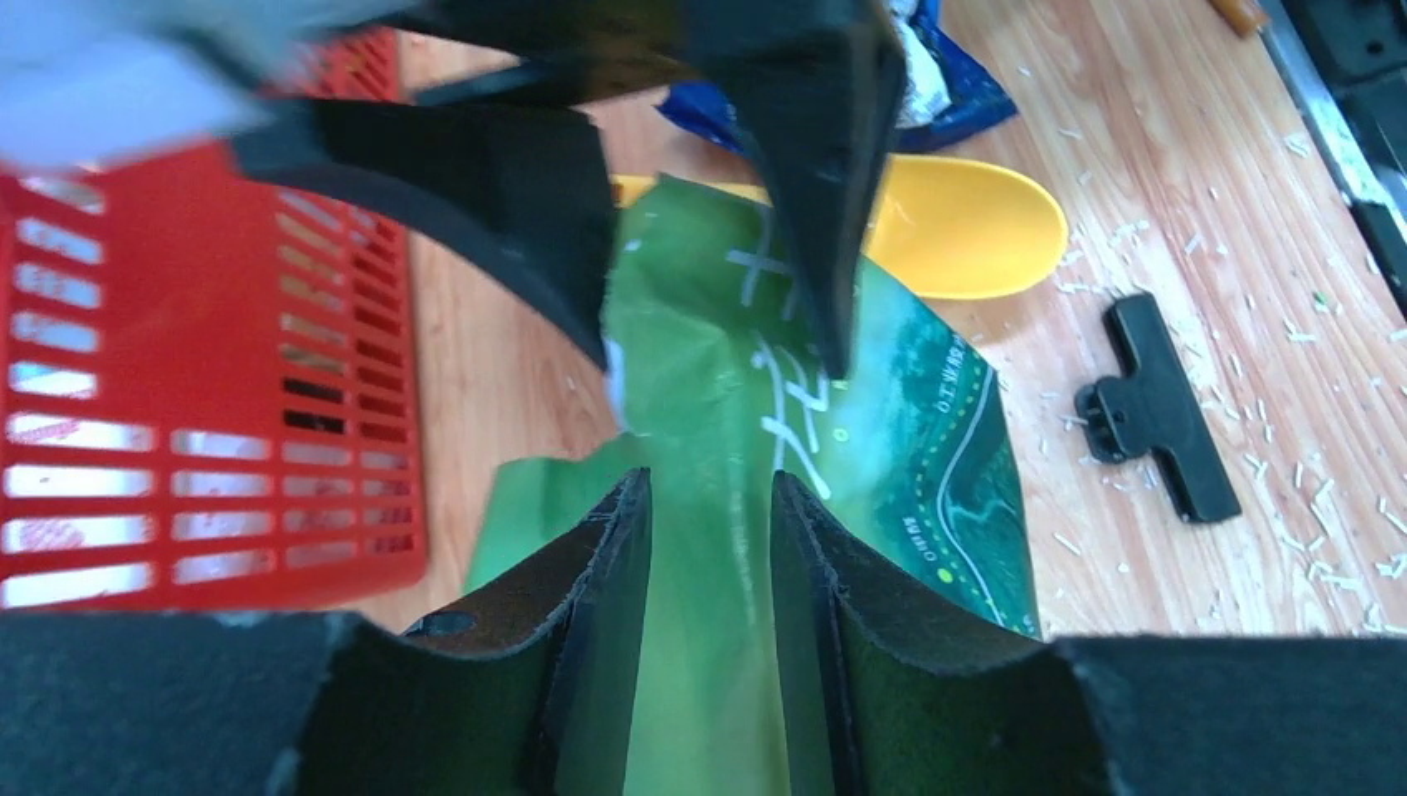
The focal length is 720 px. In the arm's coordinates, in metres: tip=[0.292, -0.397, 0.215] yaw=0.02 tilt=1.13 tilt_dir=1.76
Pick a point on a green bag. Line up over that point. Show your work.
Green bag: pixel (735, 413)
Going straight down, the gripper lands at: (720, 491)
Gap right in the picture: about 0.002 m
Gap up in the picture: about 0.019 m
Picture right, in the arm's axes = (cos(yaw), sin(yaw)) = (cos(0.02), sin(0.02)) = (1.000, 0.020)
Picture up, in the arm's axes = (-sin(yaw), cos(yaw)) = (-0.020, 1.000)
Move = gap right * picture right + gap up * picture up = 0.002 * (1.000, 0.020) + 0.019 * (-0.020, 1.000) = (0.002, 0.019) m
Goal = tip + move = (0.292, -0.397) + (0.002, 0.019) = (0.294, -0.378) m
Length of the move = sqrt(0.002^2 + 0.019^2) = 0.019 m
Lined up before moving (within 0.02 m)? 0.019 < 0.02, so yes
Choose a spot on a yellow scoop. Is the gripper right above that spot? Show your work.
Yellow scoop: pixel (969, 231)
Going straight down, the gripper lands at: (720, 491)
Gap right in the picture: about 0.058 m
Gap up in the picture: about 0.123 m
Picture right, in the arm's axes = (cos(yaw), sin(yaw)) = (cos(0.02), sin(0.02)) = (1.000, 0.020)
Picture up, in the arm's axes = (-sin(yaw), cos(yaw)) = (-0.020, 1.000)
Move = gap right * picture right + gap up * picture up = 0.058 * (1.000, 0.020) + 0.123 * (-0.020, 1.000) = (0.056, 0.124) m
Goal = tip + move = (0.292, -0.397) + (0.056, 0.124) = (0.348, -0.273) m
Length of the move = sqrt(0.056^2 + 0.124^2) = 0.136 m
Lined up (within 0.02 m)? 0.136 >= 0.02, so no
